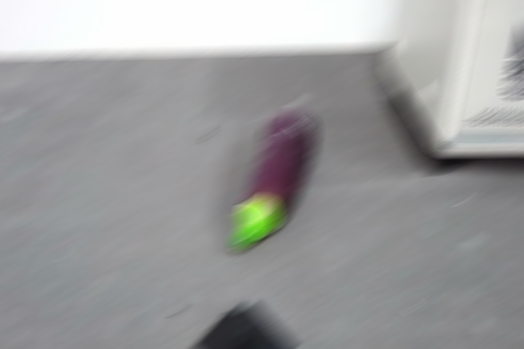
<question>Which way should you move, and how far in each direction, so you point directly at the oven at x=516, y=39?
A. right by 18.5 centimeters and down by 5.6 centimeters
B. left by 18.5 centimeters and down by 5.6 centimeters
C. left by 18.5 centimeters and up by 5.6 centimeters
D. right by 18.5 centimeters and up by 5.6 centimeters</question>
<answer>D. right by 18.5 centimeters and up by 5.6 centimeters</answer>
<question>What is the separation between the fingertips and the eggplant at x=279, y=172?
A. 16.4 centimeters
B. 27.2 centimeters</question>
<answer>B. 27.2 centimeters</answer>
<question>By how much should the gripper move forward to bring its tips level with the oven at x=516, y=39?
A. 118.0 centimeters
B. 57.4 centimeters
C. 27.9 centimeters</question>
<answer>C. 27.9 centimeters</answer>
